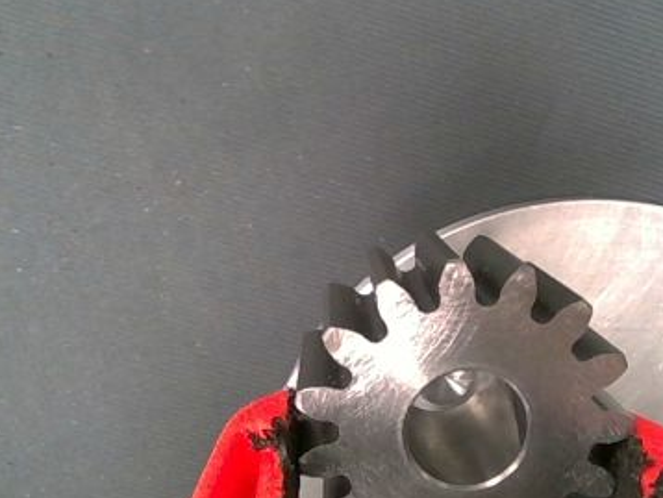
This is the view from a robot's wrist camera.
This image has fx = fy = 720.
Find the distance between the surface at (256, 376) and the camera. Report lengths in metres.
0.149 metres.

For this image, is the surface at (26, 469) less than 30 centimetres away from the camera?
Yes.

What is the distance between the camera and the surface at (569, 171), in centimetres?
14.2 centimetres.

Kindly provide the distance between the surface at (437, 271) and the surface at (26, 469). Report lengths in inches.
4.4 inches.

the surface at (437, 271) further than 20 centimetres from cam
No.

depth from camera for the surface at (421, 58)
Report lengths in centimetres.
14.0 centimetres.

